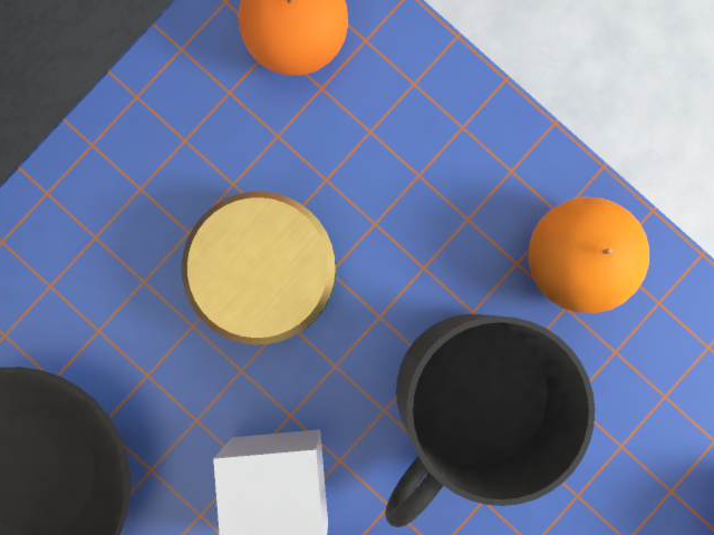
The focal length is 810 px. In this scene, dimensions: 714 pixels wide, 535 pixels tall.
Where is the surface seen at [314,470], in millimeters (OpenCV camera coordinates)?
(-22, 103, 411)

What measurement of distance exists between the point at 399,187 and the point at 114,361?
0.197 m

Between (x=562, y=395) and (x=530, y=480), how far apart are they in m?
0.054

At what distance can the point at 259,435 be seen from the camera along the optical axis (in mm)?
475

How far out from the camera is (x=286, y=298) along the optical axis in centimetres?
44.5

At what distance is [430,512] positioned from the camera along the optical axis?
0.476 meters

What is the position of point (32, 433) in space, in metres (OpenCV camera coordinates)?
(-0.188, 0.096, 0.471)

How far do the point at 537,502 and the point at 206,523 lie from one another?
0.193m

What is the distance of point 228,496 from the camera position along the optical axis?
0.410m

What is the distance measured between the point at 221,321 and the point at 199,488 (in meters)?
0.106

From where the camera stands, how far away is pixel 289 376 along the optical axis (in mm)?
478

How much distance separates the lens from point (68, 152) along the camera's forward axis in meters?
0.482

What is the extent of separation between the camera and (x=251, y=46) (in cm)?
44.7

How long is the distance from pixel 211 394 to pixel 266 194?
12.3 cm

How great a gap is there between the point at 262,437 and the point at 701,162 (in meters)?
0.974

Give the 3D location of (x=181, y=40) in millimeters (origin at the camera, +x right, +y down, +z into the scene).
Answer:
(-105, -136, 486)

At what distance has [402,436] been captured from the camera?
0.477m

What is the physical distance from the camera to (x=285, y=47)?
437 millimetres
